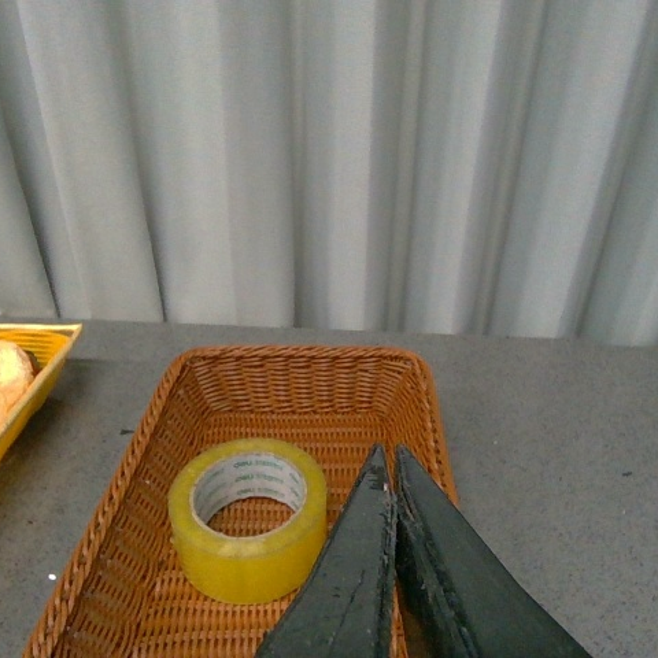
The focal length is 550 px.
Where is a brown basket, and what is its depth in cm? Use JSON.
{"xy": [124, 599], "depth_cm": 35.5}
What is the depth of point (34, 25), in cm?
51.5
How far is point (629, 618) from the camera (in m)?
0.370
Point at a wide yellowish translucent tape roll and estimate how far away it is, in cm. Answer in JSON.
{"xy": [236, 569], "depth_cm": 34.4}
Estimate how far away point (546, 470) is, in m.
0.494
